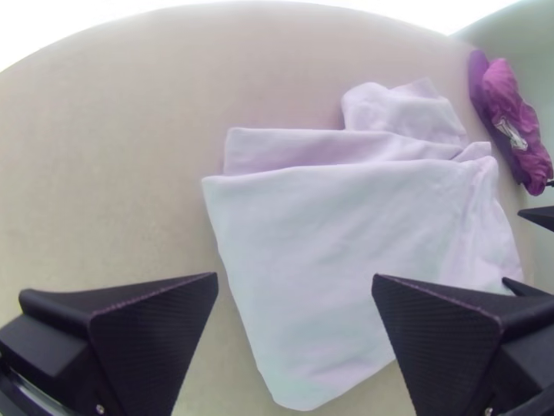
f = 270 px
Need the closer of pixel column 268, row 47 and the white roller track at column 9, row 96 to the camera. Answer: This image doesn't seem to have a white roller track in it.
The shirt at column 343, row 239 closer than 7 centimetres to the lens? True or false? Answer: false
